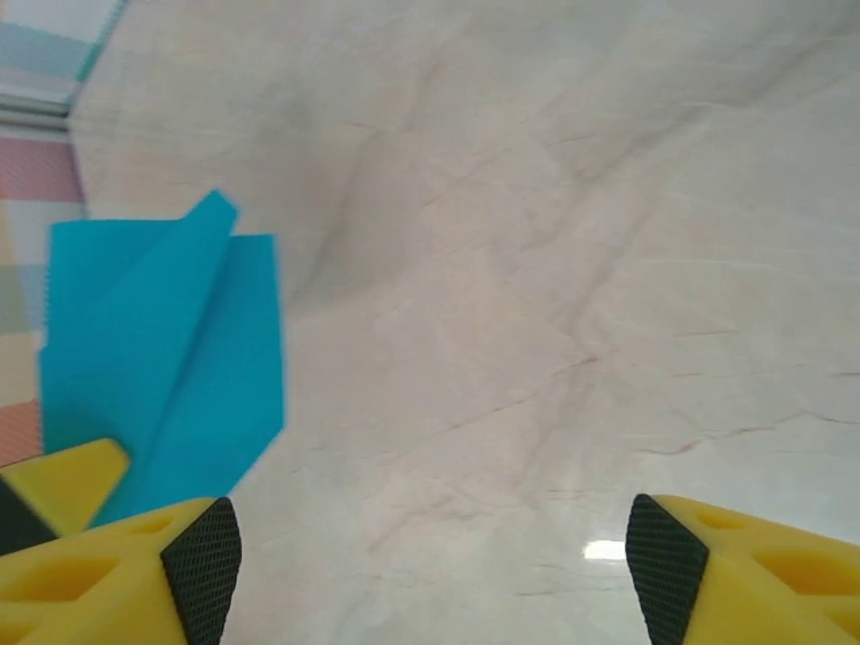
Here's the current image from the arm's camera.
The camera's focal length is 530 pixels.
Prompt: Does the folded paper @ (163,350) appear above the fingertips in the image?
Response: yes

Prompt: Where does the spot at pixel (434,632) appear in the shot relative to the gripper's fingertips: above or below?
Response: below

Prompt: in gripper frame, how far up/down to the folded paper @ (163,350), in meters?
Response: down 0.040m

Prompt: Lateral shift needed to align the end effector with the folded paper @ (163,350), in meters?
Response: left 0.117m

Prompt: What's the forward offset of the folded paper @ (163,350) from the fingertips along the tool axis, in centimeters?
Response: approximately 13.4cm

